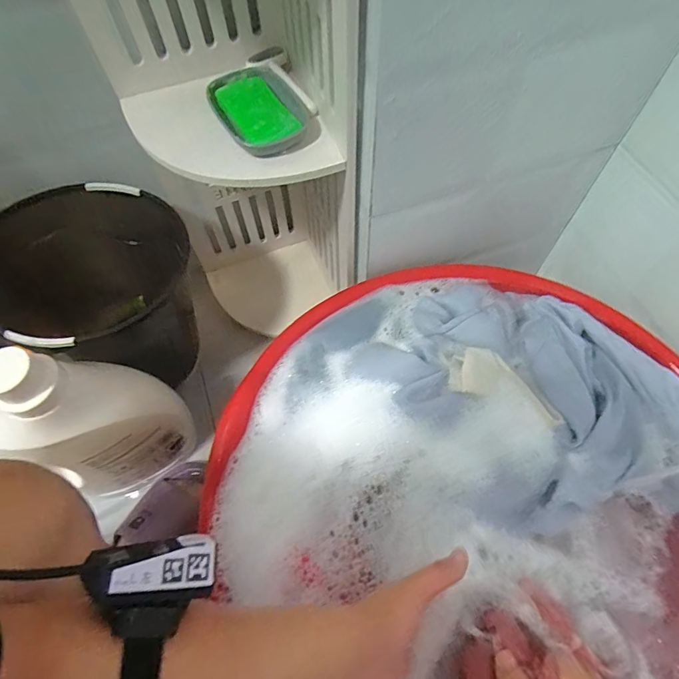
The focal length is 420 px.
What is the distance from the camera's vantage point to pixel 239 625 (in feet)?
0.886

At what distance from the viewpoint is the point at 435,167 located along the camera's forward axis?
451 millimetres

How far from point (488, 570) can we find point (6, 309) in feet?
2.754

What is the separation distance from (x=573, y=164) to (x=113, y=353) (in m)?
0.644

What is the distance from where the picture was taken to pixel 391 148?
1.342ft

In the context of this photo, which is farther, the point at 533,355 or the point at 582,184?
the point at 582,184

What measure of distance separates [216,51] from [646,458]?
0.642 metres

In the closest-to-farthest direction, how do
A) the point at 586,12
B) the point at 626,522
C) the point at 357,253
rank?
the point at 586,12 → the point at 626,522 → the point at 357,253

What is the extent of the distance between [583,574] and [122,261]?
0.737 meters

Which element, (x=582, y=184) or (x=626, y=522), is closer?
(x=626, y=522)

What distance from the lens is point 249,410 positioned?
0.473 metres

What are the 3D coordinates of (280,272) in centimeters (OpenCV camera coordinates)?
(-11.7, -13.3, 84.2)

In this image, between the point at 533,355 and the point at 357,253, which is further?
the point at 357,253

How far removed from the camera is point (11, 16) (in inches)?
15.99

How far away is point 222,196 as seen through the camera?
0.651 m

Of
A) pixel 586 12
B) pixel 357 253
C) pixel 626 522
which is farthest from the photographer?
pixel 357 253

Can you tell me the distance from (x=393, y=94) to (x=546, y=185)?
11.47 inches

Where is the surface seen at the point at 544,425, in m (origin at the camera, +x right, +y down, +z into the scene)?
(0.217, 0.092, 0.451)

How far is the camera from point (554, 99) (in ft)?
1.421

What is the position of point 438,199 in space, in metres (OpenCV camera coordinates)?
(0.115, -0.164, 0.496)

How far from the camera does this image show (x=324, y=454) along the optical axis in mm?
449

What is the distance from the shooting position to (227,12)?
455 mm

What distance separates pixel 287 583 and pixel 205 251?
55.4 cm
